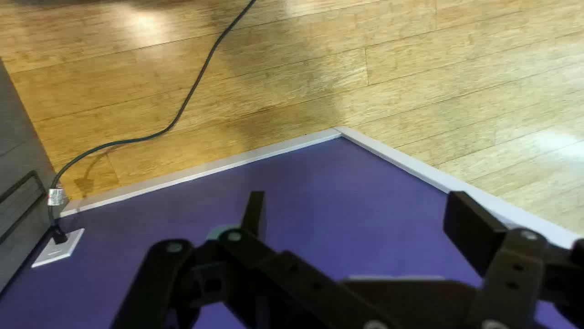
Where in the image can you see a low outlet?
(59, 249)

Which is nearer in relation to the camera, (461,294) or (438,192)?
(461,294)

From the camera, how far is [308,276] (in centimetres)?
8.8

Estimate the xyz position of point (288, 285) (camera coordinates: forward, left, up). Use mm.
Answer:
(85, 1, -30)

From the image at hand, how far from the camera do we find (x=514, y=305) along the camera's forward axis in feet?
0.249

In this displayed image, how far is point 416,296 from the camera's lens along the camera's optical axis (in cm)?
9.0

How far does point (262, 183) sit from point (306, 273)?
0.856 m

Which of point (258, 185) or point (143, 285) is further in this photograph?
point (258, 185)

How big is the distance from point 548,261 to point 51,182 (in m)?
1.157

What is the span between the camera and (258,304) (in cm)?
9.7

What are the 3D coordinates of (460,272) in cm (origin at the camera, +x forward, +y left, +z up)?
(51.3, -25.5, -16.2)

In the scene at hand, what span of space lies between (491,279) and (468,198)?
0.196ft

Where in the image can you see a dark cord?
(191, 91)

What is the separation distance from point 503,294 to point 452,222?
7.8cm

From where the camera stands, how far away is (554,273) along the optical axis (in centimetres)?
11.2

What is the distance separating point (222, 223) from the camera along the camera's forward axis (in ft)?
2.543

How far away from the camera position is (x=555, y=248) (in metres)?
0.114

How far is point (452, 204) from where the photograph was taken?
155 mm
